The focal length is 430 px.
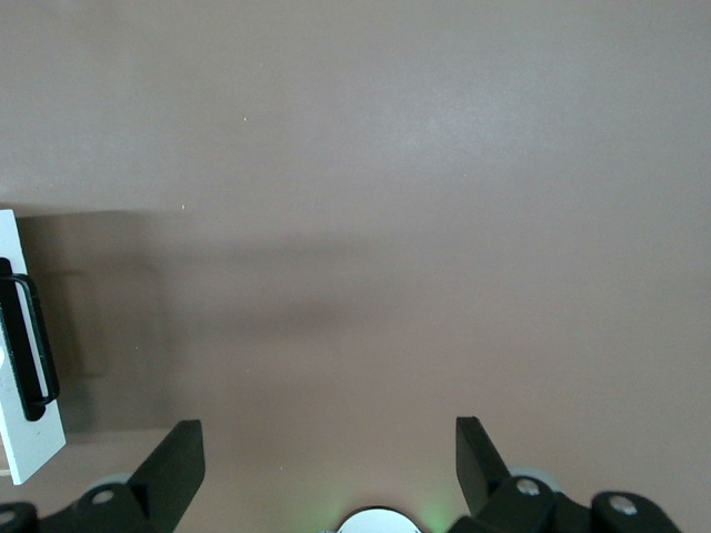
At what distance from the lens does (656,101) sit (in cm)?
56.2

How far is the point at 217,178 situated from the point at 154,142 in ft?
0.327

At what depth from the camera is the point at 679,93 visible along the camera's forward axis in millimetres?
558

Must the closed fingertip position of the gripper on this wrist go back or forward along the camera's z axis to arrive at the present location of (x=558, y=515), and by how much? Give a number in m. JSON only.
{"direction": "back", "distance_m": 0.065}

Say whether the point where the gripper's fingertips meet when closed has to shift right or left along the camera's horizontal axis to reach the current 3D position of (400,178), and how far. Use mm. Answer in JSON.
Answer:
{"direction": "right", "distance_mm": 70}

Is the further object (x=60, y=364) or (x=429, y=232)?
(x=60, y=364)

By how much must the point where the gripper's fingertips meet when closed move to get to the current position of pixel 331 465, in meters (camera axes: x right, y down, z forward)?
(-0.033, 0.264, 0.538)

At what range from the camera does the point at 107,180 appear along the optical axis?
24.37 inches

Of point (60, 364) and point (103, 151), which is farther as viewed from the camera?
point (60, 364)

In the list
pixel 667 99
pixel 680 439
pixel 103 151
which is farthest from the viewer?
pixel 680 439

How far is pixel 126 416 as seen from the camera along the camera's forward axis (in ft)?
2.304

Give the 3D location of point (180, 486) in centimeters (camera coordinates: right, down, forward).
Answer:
(-5.5, 6.7, 13.1)

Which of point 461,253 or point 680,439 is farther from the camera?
point 680,439

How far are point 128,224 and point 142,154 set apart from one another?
10.5 centimetres

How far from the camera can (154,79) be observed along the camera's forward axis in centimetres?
58.6

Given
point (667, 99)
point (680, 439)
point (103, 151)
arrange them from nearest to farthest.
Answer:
point (667, 99) → point (103, 151) → point (680, 439)

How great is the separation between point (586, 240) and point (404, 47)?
365 millimetres

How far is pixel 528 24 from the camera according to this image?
55.0 centimetres

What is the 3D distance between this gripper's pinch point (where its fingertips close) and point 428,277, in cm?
47.9

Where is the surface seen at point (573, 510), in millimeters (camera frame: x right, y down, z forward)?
(52, 59, 103)

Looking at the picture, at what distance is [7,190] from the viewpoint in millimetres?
629

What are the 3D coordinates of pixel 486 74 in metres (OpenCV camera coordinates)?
(0.169, -0.256, 0.565)

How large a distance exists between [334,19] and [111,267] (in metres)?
0.481

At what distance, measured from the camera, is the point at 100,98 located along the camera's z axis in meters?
0.594

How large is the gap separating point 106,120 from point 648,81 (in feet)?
2.418

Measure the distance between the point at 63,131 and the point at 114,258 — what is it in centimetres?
19.1

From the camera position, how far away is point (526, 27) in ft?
1.807
